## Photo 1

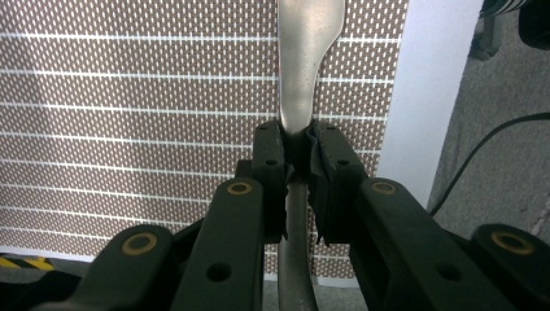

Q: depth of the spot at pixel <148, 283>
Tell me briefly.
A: It's 4.6 cm away.
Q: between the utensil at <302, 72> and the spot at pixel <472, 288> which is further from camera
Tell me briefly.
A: The utensil at <302, 72>, it's more distant.
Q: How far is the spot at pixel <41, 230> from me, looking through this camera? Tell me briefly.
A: It's roughly 14.3 cm from the lens.
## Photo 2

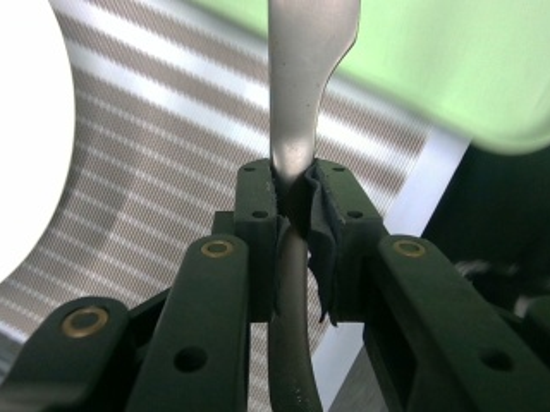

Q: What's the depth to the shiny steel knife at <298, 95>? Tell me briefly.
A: 9.5 cm, roughly.
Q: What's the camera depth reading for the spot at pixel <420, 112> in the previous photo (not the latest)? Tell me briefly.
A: 10.0 cm.
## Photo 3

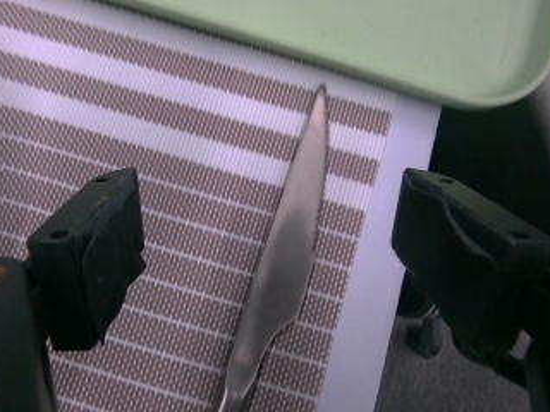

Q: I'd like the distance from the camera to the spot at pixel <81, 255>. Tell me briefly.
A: 6.9 cm.
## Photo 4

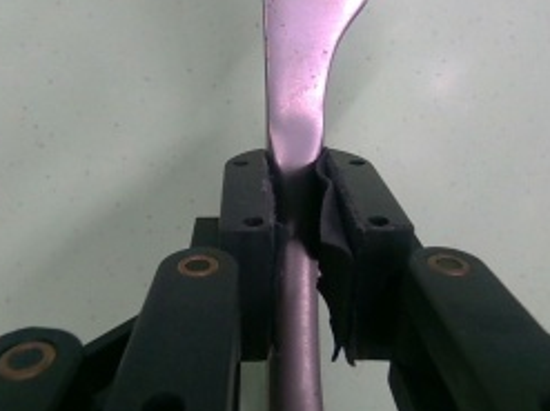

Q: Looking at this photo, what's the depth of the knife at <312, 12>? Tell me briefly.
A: 9.4 cm or so.
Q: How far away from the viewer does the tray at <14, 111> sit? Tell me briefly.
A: Somewhere near 11.1 cm.
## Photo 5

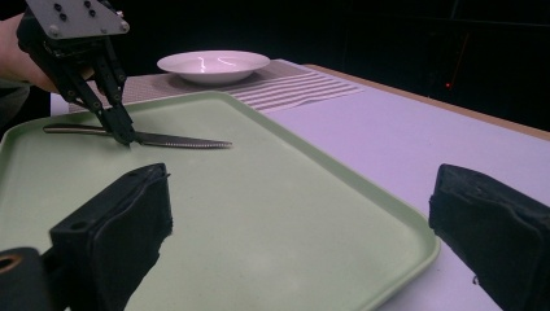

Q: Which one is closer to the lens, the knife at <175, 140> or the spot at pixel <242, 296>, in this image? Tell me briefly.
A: the spot at pixel <242, 296>
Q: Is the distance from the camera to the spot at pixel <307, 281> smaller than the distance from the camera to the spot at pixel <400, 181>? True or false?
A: true
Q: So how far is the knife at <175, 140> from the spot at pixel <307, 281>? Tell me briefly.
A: Around 21.1 cm.
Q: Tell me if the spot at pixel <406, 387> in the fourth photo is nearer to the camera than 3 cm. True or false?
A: false
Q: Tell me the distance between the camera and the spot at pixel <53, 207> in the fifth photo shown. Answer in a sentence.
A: The spot at pixel <53, 207> in the fifth photo shown sits about 21.6 cm away.
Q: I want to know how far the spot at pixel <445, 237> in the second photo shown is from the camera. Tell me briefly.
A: 21.9 cm from the camera.
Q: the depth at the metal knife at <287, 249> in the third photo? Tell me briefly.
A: The depth is 15.1 cm.
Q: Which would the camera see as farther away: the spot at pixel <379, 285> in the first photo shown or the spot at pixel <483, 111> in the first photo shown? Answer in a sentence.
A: The spot at pixel <483, 111> in the first photo shown is further.
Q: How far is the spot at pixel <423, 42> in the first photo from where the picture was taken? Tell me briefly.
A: Its depth is about 9.1 cm.
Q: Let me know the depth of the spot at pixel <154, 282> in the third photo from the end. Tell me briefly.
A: Its depth is about 14.5 cm.
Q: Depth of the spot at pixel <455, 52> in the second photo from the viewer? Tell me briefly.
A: About 19.2 cm.
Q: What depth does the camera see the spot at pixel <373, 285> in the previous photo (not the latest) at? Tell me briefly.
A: 7.8 cm, roughly.
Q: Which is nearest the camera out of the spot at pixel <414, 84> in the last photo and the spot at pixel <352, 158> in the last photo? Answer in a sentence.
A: The closer one is the spot at pixel <352, 158> in the last photo.
